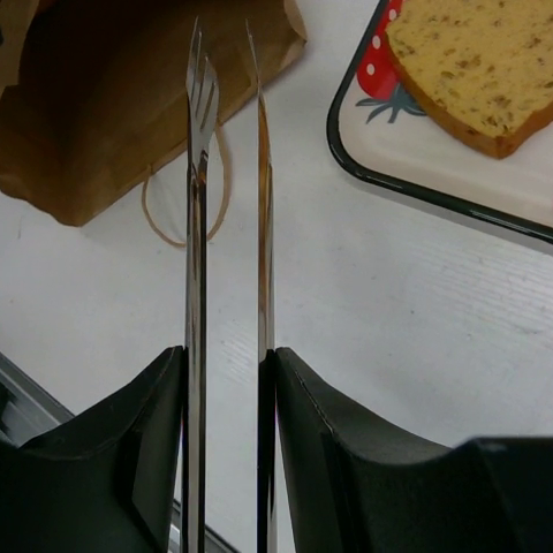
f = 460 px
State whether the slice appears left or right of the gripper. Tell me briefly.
The answer is right.

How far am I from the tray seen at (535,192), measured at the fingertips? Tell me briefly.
About 21.3cm straight-line.

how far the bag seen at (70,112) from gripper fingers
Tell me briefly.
approx 38.5cm

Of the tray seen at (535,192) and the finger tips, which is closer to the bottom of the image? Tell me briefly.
The finger tips are closer to the bottom edge than the tray seen at (535,192).

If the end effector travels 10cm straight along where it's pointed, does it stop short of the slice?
yes

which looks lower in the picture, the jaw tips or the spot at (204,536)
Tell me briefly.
In the picture, the spot at (204,536) appears lower than the jaw tips.

